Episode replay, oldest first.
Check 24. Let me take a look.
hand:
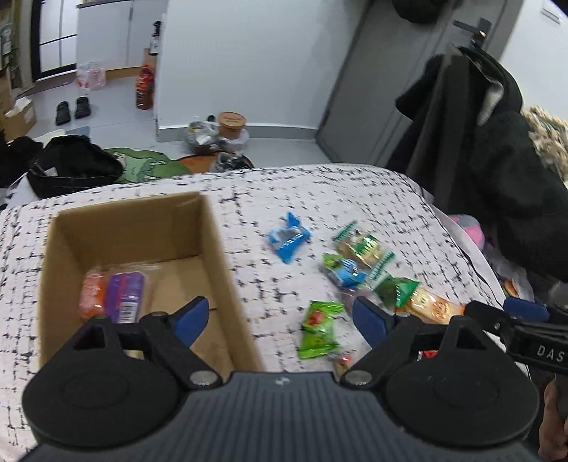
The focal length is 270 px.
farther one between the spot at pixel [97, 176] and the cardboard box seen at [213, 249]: spot at pixel [97, 176]
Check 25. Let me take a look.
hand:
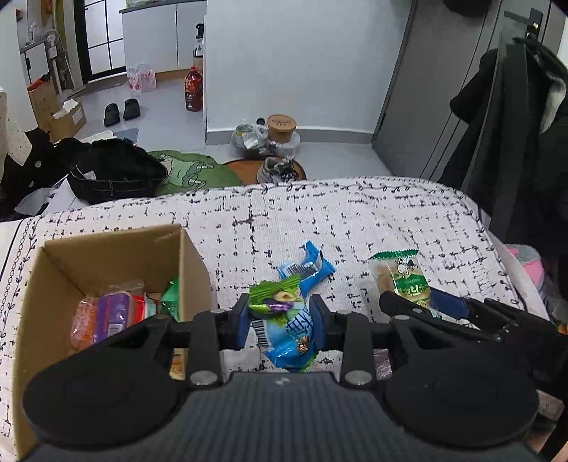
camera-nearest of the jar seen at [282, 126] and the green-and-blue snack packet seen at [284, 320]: green-and-blue snack packet
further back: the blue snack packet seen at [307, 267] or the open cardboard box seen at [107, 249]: blue snack packet
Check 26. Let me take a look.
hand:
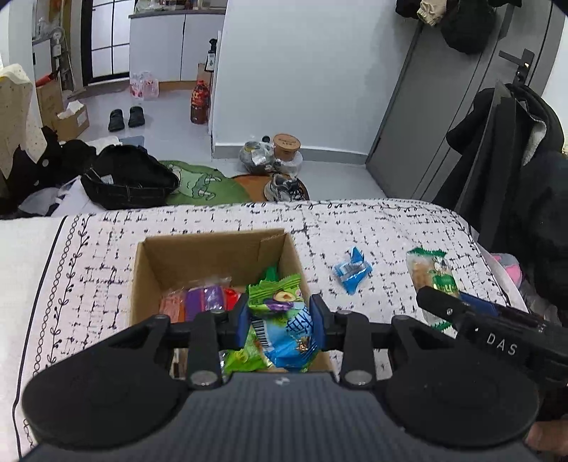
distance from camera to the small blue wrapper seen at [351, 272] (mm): 342
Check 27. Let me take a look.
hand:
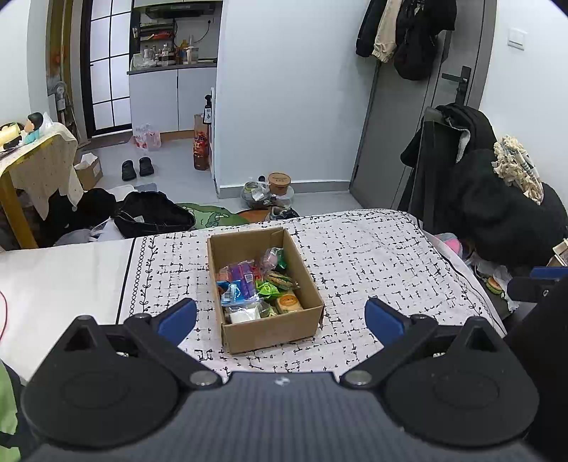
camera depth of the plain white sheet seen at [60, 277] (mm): 451
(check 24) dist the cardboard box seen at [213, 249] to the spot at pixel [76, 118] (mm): 1743
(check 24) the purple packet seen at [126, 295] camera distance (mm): 214
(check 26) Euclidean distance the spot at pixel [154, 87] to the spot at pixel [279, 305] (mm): 2301
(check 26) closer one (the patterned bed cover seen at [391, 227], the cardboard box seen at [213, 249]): cardboard box
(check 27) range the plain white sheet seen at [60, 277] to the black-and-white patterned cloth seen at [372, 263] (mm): 750
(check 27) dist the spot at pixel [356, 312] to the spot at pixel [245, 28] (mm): 1379
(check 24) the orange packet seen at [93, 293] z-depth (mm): 209
